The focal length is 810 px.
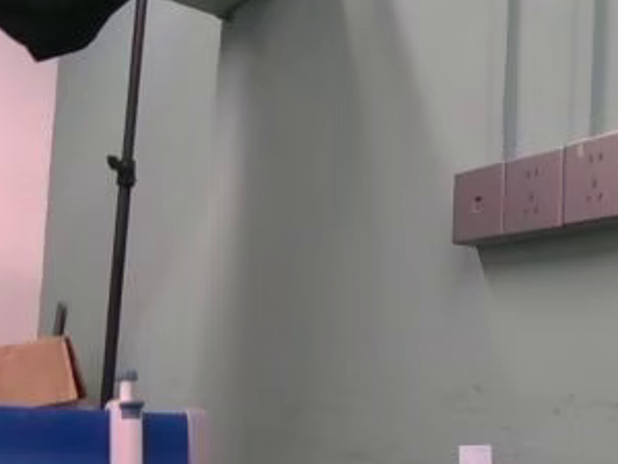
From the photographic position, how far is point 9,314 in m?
2.639

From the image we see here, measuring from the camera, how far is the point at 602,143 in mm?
814

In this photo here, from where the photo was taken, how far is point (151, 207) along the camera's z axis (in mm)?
1988

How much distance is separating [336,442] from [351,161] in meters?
0.429

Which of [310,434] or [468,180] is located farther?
[310,434]

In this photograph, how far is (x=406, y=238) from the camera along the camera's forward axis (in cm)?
112.8

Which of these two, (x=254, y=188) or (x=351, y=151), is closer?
(x=351, y=151)

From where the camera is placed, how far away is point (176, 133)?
1.917m

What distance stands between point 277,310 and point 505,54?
617 millimetres

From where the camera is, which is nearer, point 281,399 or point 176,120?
point 281,399

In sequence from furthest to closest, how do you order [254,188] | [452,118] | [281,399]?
[254,188]
[281,399]
[452,118]

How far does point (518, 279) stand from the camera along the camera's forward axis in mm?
928

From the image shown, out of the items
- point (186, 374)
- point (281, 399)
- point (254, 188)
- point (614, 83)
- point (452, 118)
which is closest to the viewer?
point (614, 83)

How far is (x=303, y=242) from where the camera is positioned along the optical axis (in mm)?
1363

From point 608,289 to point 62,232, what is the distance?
2.046 m

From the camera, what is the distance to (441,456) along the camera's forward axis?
0.993 metres

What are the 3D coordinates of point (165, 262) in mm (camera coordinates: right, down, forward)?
(-313, 73, 1871)

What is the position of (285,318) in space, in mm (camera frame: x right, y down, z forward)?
(-38, 147, 1383)

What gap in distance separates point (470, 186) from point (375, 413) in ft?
1.173

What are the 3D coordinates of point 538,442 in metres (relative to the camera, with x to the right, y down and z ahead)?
(0.254, 0.233, 0.860)

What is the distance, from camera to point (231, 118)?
167.6 centimetres

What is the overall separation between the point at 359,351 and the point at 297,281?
0.224 m

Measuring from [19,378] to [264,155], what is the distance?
837 mm
